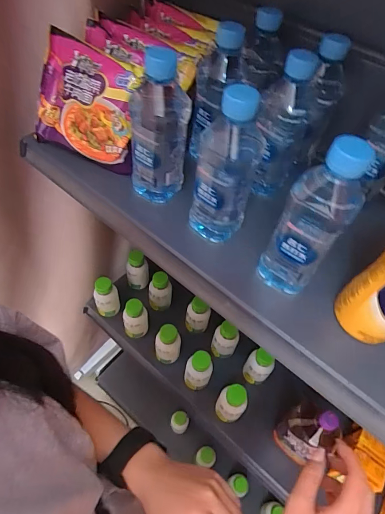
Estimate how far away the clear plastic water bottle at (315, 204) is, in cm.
32.2
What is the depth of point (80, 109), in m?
0.43
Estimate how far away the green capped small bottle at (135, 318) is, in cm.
81.6
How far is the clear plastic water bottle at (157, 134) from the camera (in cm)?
39.4
